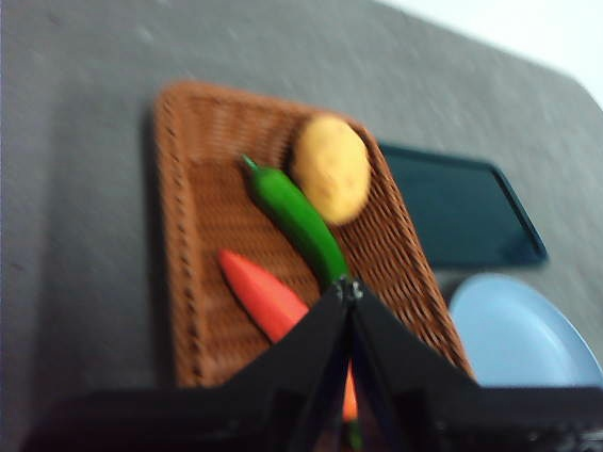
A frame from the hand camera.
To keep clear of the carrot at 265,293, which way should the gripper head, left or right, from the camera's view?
right

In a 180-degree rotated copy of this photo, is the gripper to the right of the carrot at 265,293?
no

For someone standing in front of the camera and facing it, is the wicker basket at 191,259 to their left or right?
right

